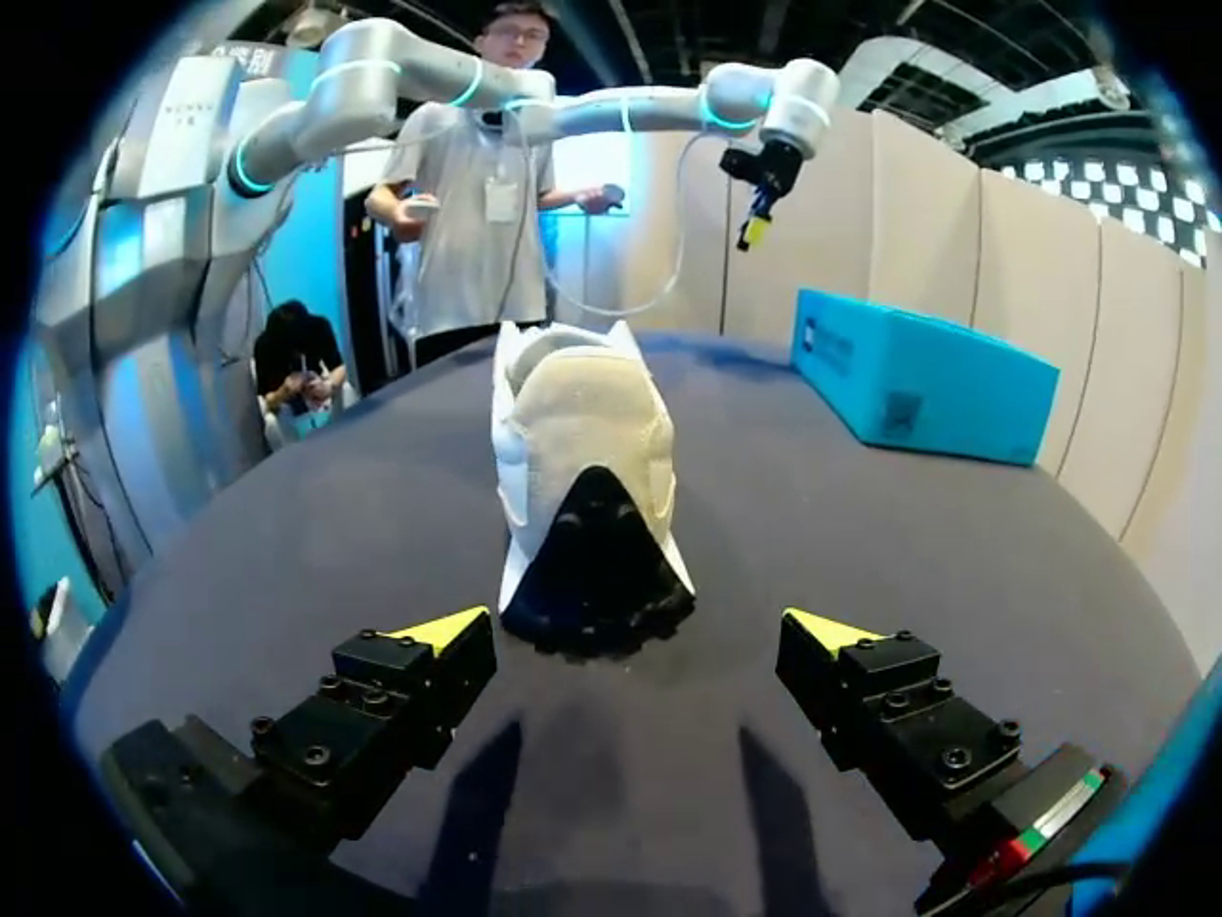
Is the shoe thinner than 200 mm across? Answer yes or no.
Answer: Yes
From the camera's view, does the shoe sit to the right or to the left of the blue box at <919, 383>?
Answer: Left
Judging by depth from the camera, is the blue box at <919, 383> closer or farther than the shoe?
Answer: Farther
